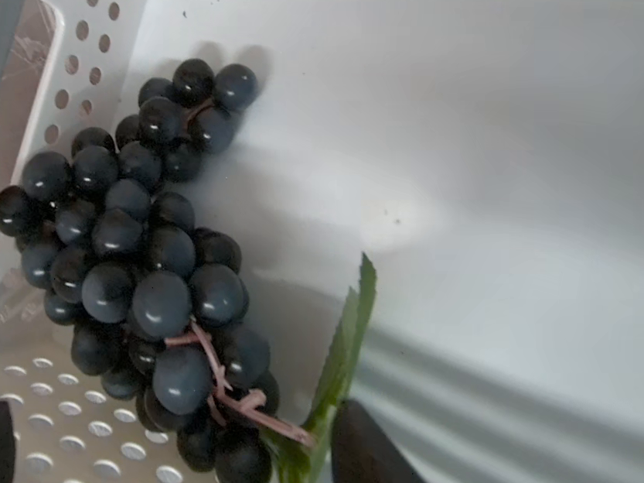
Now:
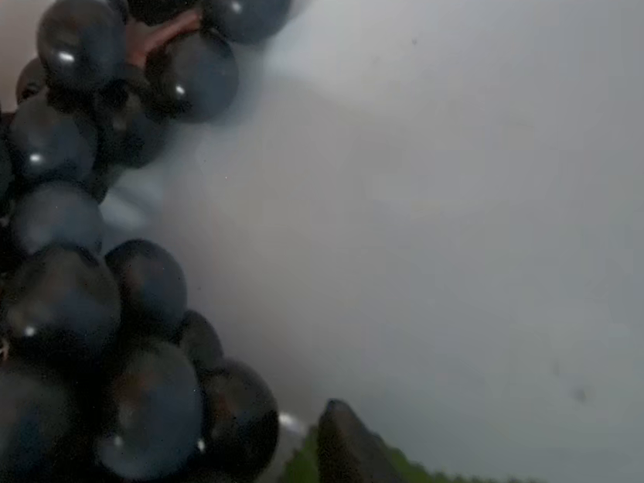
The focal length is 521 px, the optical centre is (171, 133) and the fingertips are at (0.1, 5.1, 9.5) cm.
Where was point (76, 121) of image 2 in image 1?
[151, 153]
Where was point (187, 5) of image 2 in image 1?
[207, 96]
